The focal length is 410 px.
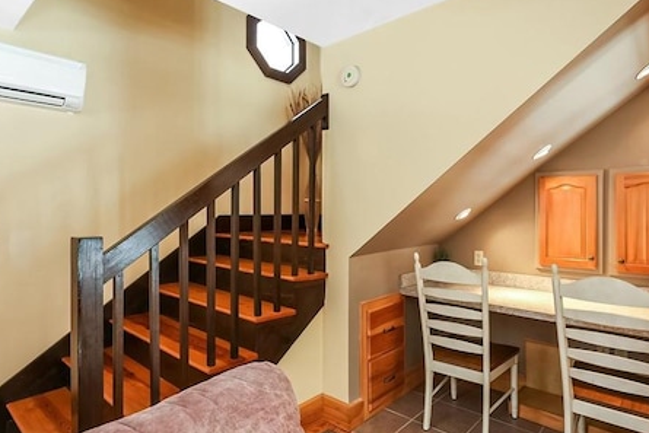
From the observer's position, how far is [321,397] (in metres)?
2.65

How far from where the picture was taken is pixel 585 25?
1.54 metres

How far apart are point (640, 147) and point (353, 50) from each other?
1.89 meters

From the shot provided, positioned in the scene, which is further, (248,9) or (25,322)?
(25,322)

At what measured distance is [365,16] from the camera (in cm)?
219

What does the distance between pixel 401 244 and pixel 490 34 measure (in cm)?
143

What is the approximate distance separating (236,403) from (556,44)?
1.76 m

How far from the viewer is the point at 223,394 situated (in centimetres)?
110

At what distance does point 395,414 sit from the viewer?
104 inches

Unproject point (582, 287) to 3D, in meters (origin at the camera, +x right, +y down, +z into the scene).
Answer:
(1.19, 0.33, 1.78)

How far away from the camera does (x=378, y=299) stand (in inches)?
105

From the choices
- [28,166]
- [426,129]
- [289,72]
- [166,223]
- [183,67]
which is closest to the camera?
[166,223]

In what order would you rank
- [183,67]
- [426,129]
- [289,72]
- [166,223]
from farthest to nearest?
[289,72], [183,67], [426,129], [166,223]

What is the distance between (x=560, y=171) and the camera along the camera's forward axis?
8.96ft

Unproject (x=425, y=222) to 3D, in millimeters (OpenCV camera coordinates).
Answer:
(658, 37, 2600)

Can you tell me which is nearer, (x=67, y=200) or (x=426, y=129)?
(x=426, y=129)

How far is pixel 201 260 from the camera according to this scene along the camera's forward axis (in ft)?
10.0

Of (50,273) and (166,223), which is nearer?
(166,223)

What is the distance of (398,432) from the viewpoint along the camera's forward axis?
2.44m

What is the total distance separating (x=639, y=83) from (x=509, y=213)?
1168 mm

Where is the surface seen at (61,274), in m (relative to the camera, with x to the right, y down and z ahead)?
(-1.56, 0.35, 2.65)

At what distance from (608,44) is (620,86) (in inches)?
24.5

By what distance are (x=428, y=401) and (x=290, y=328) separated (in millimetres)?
933
